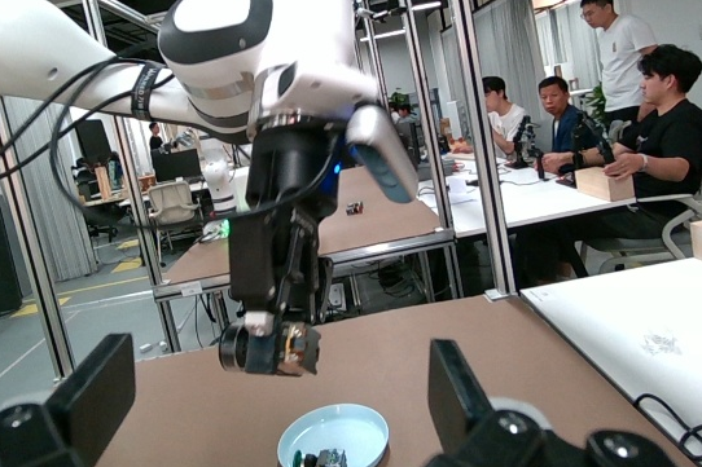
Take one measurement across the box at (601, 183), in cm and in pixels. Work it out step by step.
Physical size ≈ 25.2 cm
Edges: (575, 175), (634, 193)
Size in pixels = √((634 − 575)² + (193 − 175)²) = 62 px
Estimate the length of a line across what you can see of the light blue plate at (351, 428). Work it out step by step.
Physical size ≈ 17.9 cm
Edges: (280, 439), (387, 439)
Size in pixels = 387 − 280 = 107 px
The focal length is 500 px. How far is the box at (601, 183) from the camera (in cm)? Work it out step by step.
Depth = focal length × physical size / size in pixels = 500 × 25.2 / 62 = 203.2 cm
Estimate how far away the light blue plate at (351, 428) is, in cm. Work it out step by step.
Depth = focal length × physical size / size in pixels = 500 × 17.9 / 107 = 83.6 cm
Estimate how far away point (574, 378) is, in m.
0.883
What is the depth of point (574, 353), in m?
0.959
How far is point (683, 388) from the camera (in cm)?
80.7
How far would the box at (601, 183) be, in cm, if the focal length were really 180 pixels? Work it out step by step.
Depth = focal length × physical size / size in pixels = 180 × 25.2 / 62 = 73.2 cm
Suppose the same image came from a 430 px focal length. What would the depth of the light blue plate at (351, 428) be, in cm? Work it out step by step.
Depth = focal length × physical size / size in pixels = 430 × 17.9 / 107 = 71.9 cm
